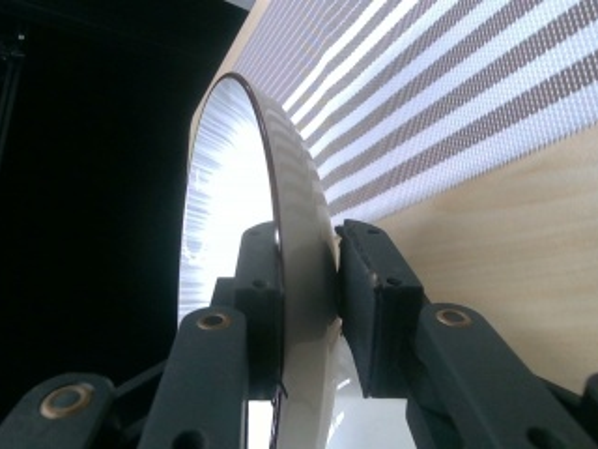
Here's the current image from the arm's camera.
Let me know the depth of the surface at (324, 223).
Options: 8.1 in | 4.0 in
4.0 in
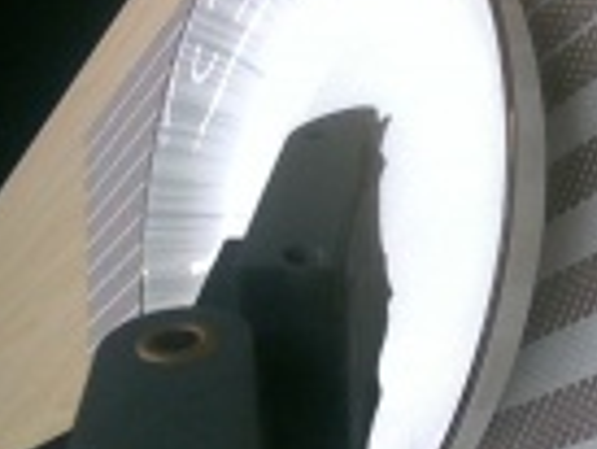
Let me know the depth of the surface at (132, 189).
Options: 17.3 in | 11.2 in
17.3 in
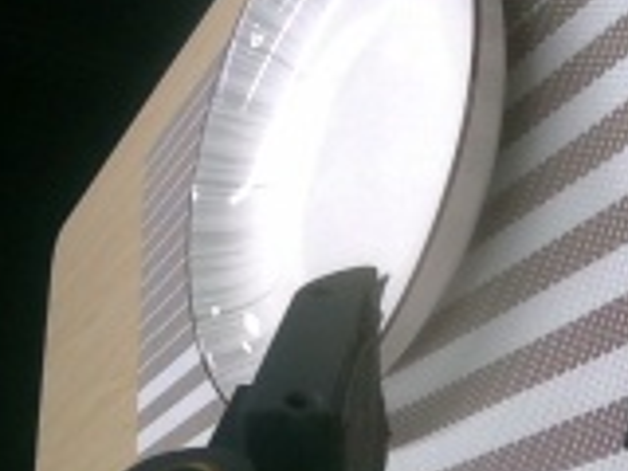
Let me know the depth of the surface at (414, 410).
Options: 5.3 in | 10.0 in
10.0 in
